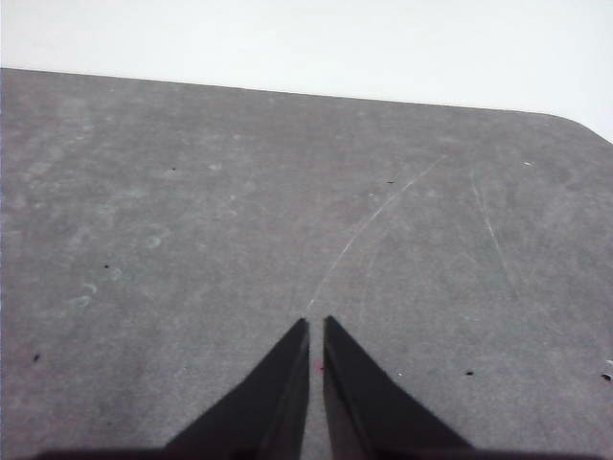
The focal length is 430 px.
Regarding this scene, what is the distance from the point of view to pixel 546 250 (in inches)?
15.54

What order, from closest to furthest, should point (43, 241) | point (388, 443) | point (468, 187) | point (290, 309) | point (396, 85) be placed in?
point (388, 443) → point (290, 309) → point (43, 241) → point (468, 187) → point (396, 85)

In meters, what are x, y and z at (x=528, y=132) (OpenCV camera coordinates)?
(0.332, -0.149, 0.673)

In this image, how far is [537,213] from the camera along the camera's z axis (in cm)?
45.3

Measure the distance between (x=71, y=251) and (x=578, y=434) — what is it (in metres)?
0.349

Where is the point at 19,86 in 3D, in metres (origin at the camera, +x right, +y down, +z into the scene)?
(-0.406, -0.196, 0.596)

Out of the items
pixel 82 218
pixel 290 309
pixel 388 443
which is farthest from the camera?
pixel 82 218

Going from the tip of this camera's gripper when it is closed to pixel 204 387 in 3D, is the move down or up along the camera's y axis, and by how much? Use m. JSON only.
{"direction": "down", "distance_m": 0.058}

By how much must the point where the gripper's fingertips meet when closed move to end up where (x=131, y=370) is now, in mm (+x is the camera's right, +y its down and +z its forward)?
(-103, 50, 119)

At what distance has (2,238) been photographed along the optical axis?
12.74 inches

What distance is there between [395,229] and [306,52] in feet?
1.301

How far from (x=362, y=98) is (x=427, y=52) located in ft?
0.394

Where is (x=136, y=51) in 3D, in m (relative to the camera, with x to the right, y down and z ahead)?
(-0.268, -0.268, 0.656)

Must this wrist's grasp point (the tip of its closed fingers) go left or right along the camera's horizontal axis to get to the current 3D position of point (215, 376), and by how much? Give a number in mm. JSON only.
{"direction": "left", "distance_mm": 57}

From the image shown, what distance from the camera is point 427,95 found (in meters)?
0.715

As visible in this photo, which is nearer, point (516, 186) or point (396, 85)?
point (516, 186)

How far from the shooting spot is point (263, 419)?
0.074 m

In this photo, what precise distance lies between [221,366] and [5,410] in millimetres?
108

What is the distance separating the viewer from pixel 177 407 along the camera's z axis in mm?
227

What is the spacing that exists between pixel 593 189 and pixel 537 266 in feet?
0.736

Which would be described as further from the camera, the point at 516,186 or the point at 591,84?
the point at 591,84

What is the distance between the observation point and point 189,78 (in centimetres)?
68.3

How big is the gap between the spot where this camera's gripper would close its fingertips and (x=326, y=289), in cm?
19.4

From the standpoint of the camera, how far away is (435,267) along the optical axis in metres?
0.353

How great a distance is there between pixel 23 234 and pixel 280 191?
8.54 inches

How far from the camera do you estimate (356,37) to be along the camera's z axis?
25.98 inches
